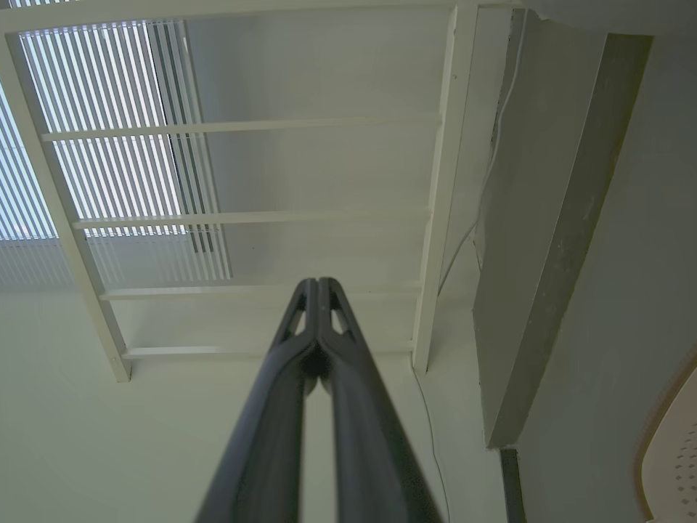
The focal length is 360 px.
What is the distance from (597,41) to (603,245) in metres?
0.33

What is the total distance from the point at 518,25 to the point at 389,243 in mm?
585

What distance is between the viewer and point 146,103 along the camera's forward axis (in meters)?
0.73

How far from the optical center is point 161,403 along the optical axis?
91.8 cm

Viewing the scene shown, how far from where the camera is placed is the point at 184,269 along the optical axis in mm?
1035

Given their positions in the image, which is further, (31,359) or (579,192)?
(31,359)

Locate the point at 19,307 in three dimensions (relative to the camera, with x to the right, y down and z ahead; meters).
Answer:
(-1.028, 0.146, 0.976)

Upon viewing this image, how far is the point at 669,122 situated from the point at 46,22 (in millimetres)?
1014

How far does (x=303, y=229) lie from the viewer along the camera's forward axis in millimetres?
1030

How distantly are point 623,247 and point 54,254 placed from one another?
1.43 m

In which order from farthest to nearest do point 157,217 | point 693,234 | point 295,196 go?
1. point 295,196
2. point 157,217
3. point 693,234

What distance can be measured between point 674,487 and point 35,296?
4.818 ft

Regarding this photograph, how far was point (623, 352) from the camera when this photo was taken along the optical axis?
2.032 feet

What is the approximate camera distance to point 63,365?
3.056ft

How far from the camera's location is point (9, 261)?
1.01 m

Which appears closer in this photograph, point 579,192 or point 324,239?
point 579,192

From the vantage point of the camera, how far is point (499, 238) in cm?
88.3

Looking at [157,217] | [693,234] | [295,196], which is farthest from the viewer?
[295,196]

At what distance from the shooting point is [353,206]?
3.373 feet

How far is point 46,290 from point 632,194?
57.55 inches

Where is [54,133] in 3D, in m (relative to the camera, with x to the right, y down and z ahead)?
(-0.602, -0.265, 0.648)

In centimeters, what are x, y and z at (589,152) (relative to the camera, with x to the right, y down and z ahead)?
(38.7, -17.5, 60.6)

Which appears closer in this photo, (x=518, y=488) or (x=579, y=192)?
(x=579, y=192)
